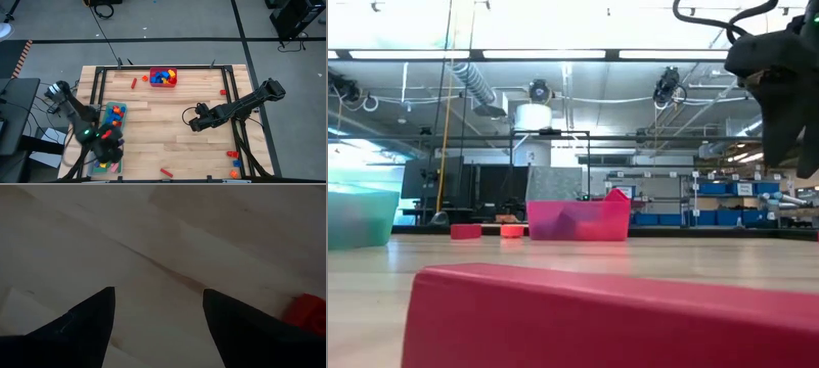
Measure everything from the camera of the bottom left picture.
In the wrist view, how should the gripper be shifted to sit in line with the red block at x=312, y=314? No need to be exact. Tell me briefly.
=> 13 cm to the right and 4 cm down, roughly.
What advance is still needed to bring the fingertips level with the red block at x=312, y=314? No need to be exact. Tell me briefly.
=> 4 cm in the pointing direction.
